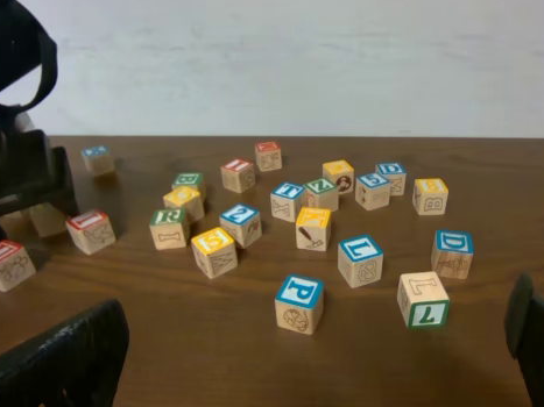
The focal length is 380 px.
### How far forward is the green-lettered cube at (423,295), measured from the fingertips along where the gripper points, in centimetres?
The forward distance from the fingertips along the gripper's pointing direction to the green-lettered cube at (423,295) is 15.6 centimetres.

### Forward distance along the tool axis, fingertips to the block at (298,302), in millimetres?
Moving straight along its axis, the tool tip reaches the level of the block at (298,302) after 150 millimetres.

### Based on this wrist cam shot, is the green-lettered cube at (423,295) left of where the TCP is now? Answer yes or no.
No.

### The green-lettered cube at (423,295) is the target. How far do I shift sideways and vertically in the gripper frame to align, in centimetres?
In the end effector's frame, pointing the fingers straight at the green-lettered cube at (423,295) calls for a shift of 8.1 centimetres to the right and 11.5 centimetres down.

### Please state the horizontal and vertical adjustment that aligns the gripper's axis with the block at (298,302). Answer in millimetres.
In the gripper's frame, pointing the fingers straight at the block at (298,302) calls for a shift of 13 millimetres to the left and 117 millimetres down.

